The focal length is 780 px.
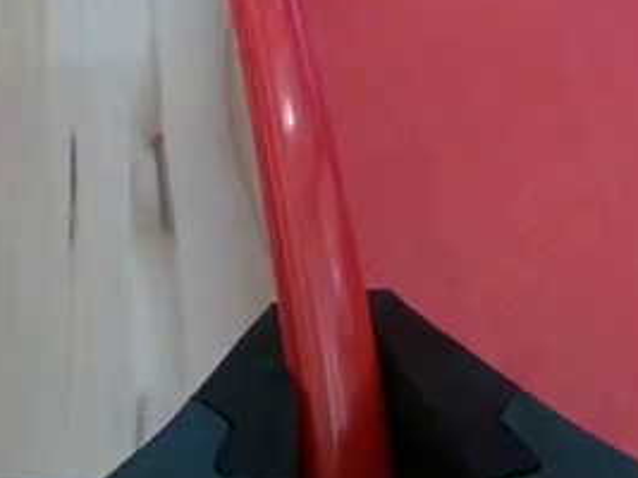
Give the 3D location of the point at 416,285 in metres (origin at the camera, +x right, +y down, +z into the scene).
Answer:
(0.019, 0.009, 0.153)

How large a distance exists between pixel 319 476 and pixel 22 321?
0.354 feet

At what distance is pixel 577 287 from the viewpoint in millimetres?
158

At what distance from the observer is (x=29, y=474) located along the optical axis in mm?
161

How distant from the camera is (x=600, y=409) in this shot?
0.499 ft

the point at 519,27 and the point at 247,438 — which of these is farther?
the point at 519,27

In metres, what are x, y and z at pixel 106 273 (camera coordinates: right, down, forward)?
(-0.049, 0.008, 0.175)

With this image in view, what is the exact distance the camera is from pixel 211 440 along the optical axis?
0.066m

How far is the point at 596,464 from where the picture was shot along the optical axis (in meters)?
0.064

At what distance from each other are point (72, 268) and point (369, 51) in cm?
8.3

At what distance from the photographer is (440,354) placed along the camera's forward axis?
8.7 centimetres

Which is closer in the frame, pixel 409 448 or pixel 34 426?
pixel 409 448

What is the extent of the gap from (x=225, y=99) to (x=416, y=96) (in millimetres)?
51

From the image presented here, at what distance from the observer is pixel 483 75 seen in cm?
17.1

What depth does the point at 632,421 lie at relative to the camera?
0.152 meters

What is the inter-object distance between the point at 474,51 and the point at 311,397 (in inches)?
4.27

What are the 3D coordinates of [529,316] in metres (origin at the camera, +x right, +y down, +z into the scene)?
(0.040, 0.015, 0.155)

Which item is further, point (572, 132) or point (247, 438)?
point (572, 132)

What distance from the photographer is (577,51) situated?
0.176 m
